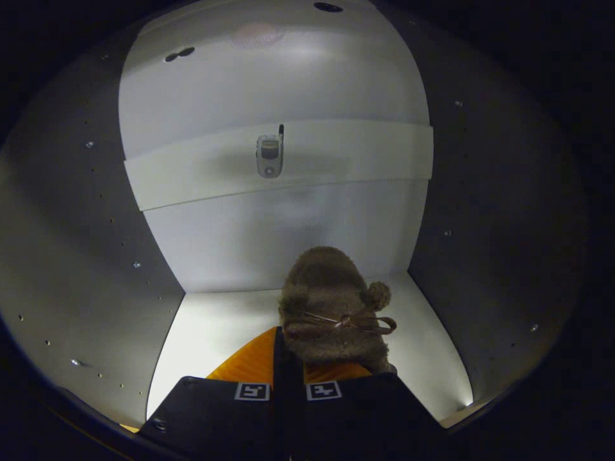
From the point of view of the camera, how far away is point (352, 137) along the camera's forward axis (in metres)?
0.178

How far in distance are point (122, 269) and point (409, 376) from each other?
30.9 centimetres

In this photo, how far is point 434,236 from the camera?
0.714 feet

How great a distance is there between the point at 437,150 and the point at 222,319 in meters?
0.332

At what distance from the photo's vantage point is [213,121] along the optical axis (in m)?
0.154

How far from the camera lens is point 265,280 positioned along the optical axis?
26.1cm

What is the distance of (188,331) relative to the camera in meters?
0.195

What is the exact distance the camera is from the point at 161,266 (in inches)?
8.55

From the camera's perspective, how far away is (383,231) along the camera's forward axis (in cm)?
24.0

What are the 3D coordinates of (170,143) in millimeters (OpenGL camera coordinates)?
(-130, 100, -156)

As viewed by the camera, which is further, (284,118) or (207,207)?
(207,207)

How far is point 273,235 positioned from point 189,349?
0.182 m

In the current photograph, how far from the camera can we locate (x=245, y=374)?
0.073 meters

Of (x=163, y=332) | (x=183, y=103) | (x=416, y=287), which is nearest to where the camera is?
(x=183, y=103)

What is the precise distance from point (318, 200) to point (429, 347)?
0.220m

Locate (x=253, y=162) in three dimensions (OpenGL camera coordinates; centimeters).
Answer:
(-4.9, 7.3, -18.1)

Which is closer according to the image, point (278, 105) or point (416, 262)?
point (278, 105)

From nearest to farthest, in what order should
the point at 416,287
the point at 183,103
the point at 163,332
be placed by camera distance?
the point at 183,103, the point at 163,332, the point at 416,287

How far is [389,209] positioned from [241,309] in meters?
0.224

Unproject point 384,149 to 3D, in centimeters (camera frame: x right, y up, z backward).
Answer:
(7.8, 9.3, -18.6)

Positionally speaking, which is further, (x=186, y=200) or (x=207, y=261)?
(x=207, y=261)

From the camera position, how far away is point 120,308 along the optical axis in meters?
0.125

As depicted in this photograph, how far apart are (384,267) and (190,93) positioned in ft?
1.086
